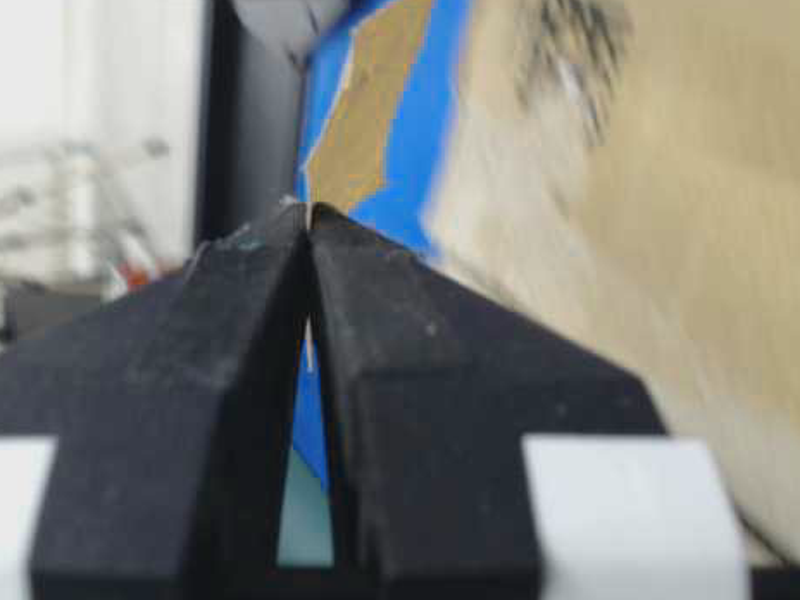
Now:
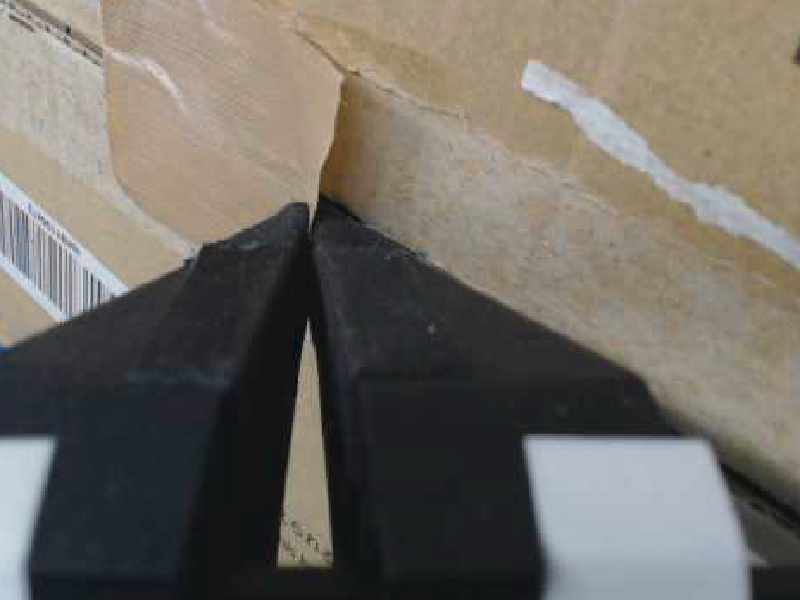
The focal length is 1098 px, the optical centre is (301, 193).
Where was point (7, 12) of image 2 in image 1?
hidden
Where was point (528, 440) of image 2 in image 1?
on the gripper
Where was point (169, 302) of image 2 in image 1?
on the gripper
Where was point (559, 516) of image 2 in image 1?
on the gripper
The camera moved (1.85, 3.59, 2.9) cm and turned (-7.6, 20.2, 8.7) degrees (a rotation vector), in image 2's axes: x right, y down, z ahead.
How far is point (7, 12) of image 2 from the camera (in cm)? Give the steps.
Same point in image 1: hidden, so can't triangulate
Depth by eye ≈ 21.7 cm
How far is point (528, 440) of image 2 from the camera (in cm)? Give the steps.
Same point in image 1: it moves with the camera, so can't triangulate
Depth by eye ≈ 7.0 cm
